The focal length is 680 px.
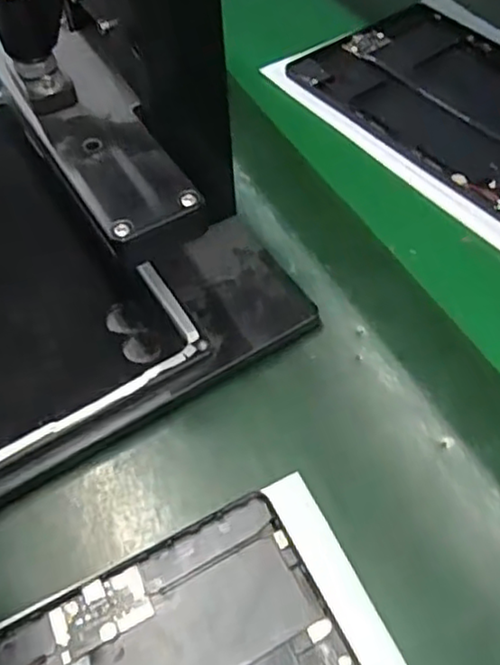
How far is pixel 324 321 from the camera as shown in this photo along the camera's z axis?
35.9 centimetres

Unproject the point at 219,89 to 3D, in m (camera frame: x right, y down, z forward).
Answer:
(-0.014, -0.114, 0.311)

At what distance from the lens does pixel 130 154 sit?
0.977 feet

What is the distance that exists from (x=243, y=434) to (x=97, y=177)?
0.440 feet

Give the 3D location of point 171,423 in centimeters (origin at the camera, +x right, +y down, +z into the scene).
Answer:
(-3.6, 4.2, 32.9)

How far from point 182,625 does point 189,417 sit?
0.090 meters

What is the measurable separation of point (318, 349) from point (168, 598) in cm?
13.5

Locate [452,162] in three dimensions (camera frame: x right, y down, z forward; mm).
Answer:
(132, -111, 426)

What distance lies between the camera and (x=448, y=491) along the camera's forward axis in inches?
11.94

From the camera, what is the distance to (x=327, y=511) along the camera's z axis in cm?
30.7

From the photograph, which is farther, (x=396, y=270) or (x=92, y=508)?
(x=396, y=270)

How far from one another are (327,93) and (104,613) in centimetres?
35.9

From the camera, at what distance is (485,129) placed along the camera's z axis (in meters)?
0.444

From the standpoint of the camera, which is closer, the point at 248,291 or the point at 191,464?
the point at 191,464

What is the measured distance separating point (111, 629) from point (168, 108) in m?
0.224

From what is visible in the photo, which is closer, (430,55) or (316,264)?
(316,264)

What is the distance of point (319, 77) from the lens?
1.579 ft

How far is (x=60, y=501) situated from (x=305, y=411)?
116mm

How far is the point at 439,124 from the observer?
17.61 inches

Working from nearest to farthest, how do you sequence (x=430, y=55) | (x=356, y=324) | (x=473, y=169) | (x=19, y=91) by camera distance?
(x=19, y=91), (x=356, y=324), (x=473, y=169), (x=430, y=55)

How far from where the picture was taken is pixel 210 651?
27.4cm

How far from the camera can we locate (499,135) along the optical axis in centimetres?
44.0

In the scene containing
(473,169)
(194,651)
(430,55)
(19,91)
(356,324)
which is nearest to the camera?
(194,651)
